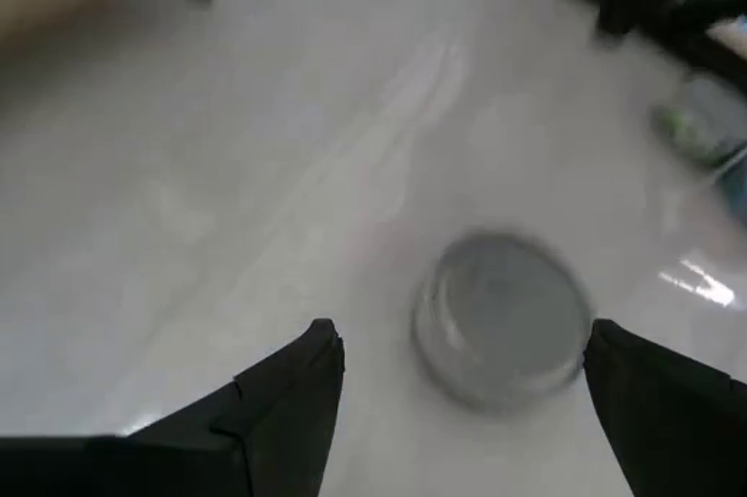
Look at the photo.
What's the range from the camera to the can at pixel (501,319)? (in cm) It's about 26.2 cm away.
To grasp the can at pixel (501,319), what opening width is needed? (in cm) Around 9.8 cm, I'd say.
